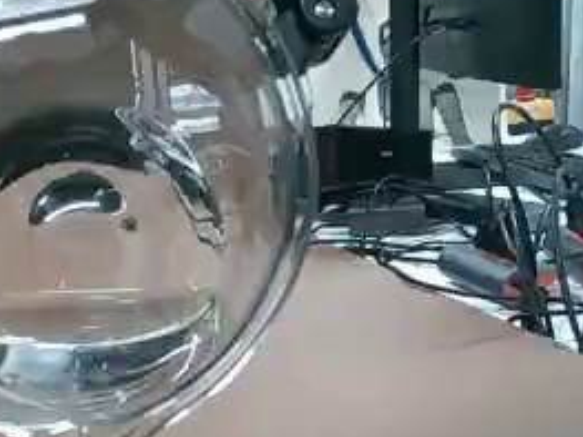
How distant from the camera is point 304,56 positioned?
0.192m

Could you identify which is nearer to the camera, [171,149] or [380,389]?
[171,149]

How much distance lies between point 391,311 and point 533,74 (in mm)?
462

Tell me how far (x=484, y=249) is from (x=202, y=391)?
657 millimetres

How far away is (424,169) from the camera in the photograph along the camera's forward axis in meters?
1.122

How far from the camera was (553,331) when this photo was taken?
2.095ft

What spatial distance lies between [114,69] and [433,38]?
1147mm

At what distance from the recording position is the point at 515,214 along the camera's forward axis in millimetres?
725

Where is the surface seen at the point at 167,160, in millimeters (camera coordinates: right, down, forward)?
(-25, -11, 170)

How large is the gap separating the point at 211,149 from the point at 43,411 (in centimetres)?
6.0

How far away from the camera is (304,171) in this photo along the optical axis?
0.559 ft

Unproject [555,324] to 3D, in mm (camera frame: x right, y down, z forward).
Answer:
(193, 79, 653)

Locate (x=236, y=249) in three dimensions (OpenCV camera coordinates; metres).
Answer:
(-0.011, 0.006, 0.170)

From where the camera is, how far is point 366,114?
1.340 meters

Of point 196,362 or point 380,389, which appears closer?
point 196,362

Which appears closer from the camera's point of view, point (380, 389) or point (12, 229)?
point (12, 229)

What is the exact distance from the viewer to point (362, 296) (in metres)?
0.734

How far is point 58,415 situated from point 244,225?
51 mm

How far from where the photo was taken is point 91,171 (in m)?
0.168

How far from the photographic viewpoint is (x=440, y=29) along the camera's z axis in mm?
1251

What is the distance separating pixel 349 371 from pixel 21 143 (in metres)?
0.440
